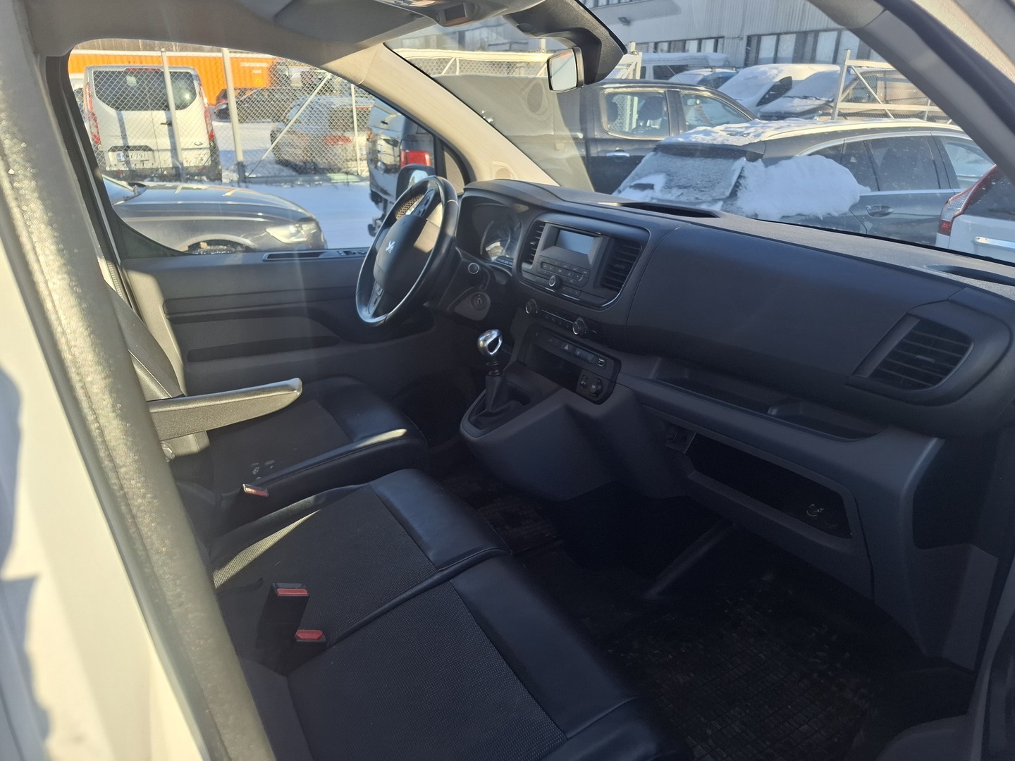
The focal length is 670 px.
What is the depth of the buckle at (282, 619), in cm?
105.0
